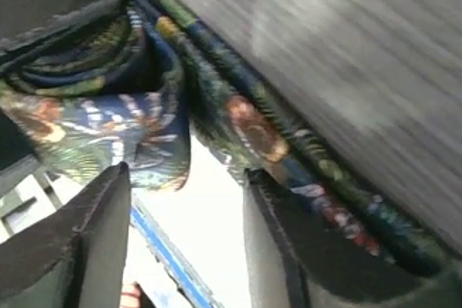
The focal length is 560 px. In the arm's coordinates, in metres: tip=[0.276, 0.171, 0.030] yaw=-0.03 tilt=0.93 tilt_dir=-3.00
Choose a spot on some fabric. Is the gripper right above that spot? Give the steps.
Fabric: at (116, 92)
Where the gripper would land: (226, 150)
Offset right in the image: about -0.023 m
Offset up in the image: about 0.019 m
Image right, in the arm's axes = (cos(yaw), sin(yaw)) = (cos(-0.03), sin(-0.03)) = (1.000, -0.030)
Image up, in the arm's axes = (-sin(yaw), cos(yaw)) = (0.030, 1.000)
Move = offset right * image right + offset up * image up = -0.023 * (1.000, -0.030) + 0.019 * (0.030, 1.000) = (-0.022, 0.020) m
Goal = tip + move = (0.276, 0.171) + (-0.022, 0.020) = (0.254, 0.191) m
Length of the move = sqrt((-0.022)^2 + 0.020^2) = 0.030 m
Lined up (within 0.02 m)? 0.030 >= 0.02, so no
